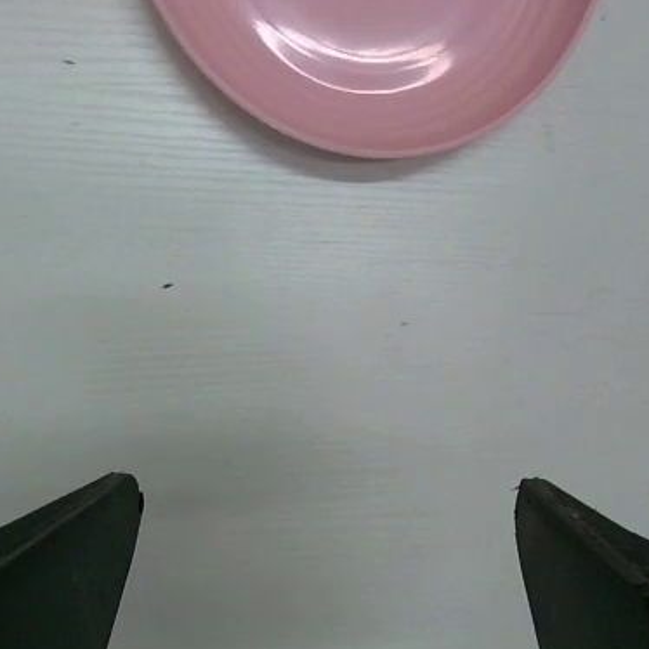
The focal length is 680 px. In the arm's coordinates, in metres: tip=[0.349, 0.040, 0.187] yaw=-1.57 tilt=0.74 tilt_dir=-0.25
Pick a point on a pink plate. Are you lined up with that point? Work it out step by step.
Pink plate: pixel (370, 75)
Spot straight below the gripper: (259, 387)
Gap right in the picture ≈ 0.051 m
Gap up in the picture ≈ 0.138 m
Picture right, in the arm's axes = (cos(yaw), sin(yaw)) = (cos(-1.57), sin(-1.57)) = (0.001, -1.000)
Picture up, in the arm's axes = (-sin(yaw), cos(yaw)) = (1.000, 0.001)
Move = gap right × picture right + gap up × picture up = 0.051 × (0.001, -1.000) + 0.138 × (1.000, 0.001) = (0.138, -0.051) m
New position = tip + move = (0.349, 0.040) + (0.138, -0.051) = (0.487, -0.011) m
Length of the move = √(0.138² + (-0.051)²) = 0.147 m
Lined up (within 0.02 m)? 0.147 ≥ 0.02, so no
